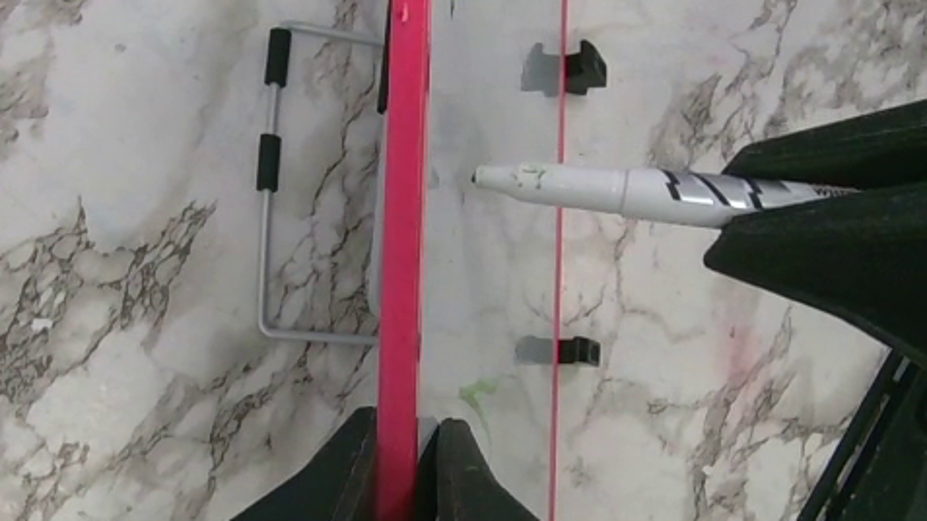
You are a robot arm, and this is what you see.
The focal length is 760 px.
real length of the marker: 5.7 cm.
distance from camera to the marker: 14.0 cm.
